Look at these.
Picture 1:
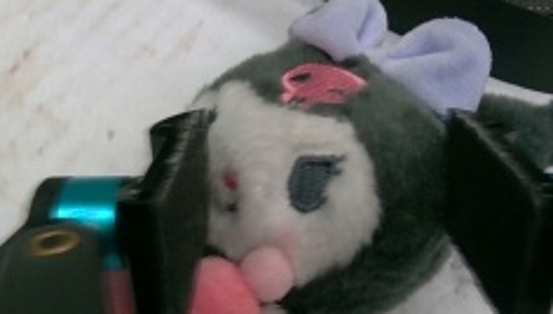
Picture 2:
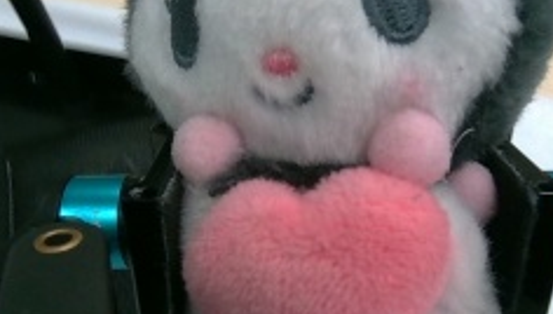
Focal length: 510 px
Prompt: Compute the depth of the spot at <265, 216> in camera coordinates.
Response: about 73 millimetres

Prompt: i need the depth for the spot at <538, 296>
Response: about 85 millimetres

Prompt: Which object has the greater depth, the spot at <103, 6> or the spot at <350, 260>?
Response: the spot at <103, 6>

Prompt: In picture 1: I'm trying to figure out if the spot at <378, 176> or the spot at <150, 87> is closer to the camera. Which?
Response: the spot at <378, 176>

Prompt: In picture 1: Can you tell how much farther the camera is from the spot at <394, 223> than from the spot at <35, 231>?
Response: about 21 millimetres

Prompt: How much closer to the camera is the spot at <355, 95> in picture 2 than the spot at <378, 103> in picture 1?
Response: 21 millimetres

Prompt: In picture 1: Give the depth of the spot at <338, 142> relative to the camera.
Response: about 95 millimetres

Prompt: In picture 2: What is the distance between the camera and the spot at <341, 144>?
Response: about 81 millimetres

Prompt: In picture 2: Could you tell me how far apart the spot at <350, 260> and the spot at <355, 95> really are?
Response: about 26 millimetres

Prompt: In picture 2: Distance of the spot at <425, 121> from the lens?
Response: about 77 millimetres

